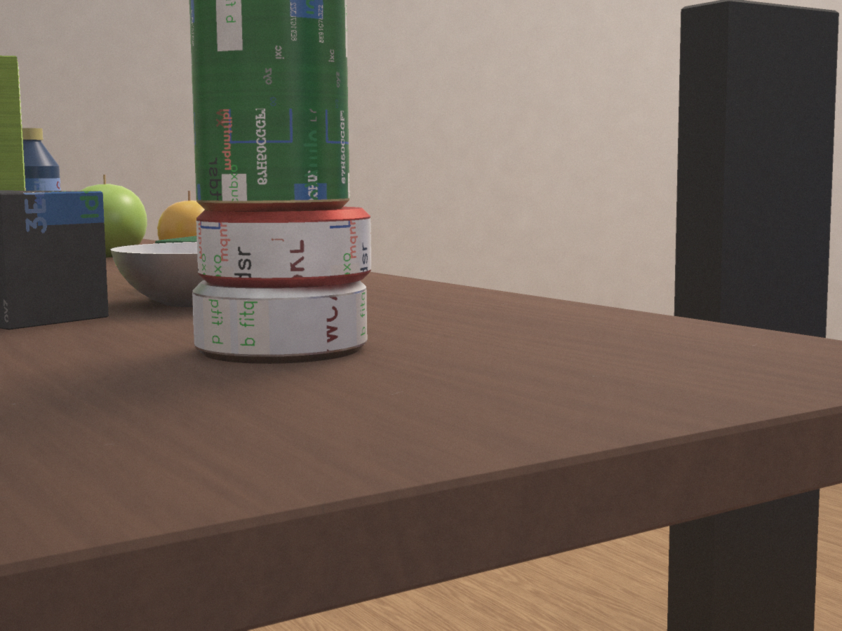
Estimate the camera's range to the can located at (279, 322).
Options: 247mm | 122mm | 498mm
498mm

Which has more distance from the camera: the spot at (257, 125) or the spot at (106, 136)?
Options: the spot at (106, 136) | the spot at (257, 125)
the spot at (106, 136)

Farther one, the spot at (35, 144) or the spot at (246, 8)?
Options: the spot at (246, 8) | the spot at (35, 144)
the spot at (35, 144)

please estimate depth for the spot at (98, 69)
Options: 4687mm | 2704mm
4687mm

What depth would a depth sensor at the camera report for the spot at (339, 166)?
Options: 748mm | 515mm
515mm

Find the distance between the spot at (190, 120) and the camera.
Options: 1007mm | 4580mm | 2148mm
4580mm

